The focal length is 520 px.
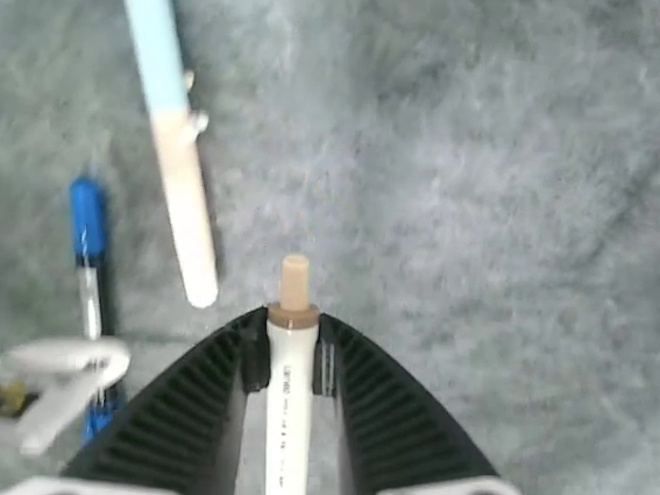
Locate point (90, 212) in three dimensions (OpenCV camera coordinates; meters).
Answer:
(-0.081, -0.012, 0.177)

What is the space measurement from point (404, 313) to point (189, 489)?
0.434 feet

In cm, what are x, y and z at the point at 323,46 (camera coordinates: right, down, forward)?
(-0.2, -6.1, 16.0)

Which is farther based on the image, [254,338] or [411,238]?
[411,238]

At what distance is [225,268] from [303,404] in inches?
3.12

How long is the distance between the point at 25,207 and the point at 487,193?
0.161 metres

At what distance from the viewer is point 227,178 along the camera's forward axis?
0.179 metres

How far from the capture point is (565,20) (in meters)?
0.156

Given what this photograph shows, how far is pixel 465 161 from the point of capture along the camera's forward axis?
17.6 centimetres

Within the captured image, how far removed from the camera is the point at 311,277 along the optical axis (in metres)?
0.196

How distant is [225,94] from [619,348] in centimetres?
17.6

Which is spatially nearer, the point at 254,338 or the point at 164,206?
the point at 254,338

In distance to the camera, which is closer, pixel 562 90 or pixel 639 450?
pixel 562 90

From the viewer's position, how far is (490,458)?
23.6cm

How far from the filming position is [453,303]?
20.0 centimetres

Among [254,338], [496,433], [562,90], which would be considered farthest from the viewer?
[496,433]

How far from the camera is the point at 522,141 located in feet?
0.566

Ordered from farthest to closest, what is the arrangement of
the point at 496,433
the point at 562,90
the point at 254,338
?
the point at 496,433
the point at 562,90
the point at 254,338

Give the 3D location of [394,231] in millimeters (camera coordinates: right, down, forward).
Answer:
(23, -6, 187)

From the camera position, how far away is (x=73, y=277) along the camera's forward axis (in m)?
0.197

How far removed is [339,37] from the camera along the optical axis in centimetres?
15.9

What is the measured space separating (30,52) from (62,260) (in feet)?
0.237

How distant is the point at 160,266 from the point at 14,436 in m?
0.082
